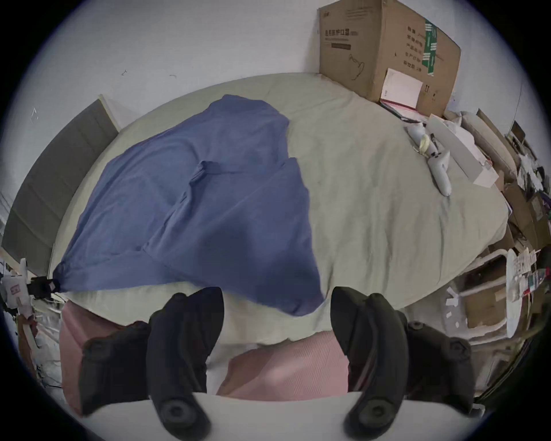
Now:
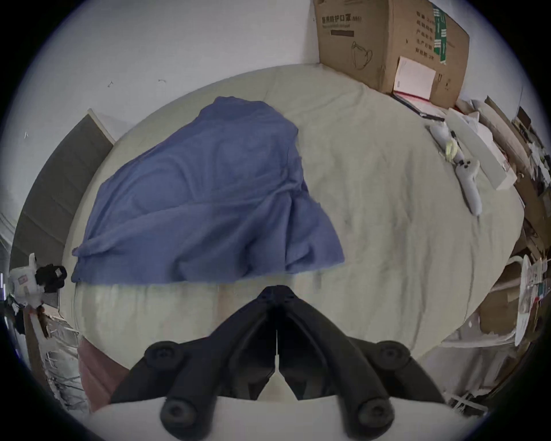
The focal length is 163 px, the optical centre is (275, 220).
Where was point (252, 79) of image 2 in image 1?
[257, 82]
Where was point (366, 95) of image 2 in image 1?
[354, 100]
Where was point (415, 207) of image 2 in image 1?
[381, 179]
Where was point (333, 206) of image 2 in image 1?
[310, 171]
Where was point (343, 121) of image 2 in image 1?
[329, 118]
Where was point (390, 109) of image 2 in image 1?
[374, 112]
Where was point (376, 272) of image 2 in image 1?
[344, 217]
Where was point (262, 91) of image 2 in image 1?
[265, 92]
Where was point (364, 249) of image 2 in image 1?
[333, 201]
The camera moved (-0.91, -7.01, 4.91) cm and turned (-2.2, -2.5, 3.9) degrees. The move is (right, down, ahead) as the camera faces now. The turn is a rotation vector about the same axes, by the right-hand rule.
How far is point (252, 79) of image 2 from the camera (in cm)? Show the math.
Match in image 1: (257, 82)
Lens distortion: too large to triangulate
Depth by eye ≈ 52.0 cm
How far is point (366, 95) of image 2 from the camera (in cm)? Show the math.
Match in image 1: (354, 100)
Lens distortion: too large to triangulate
Depth by eye ≈ 33.2 cm
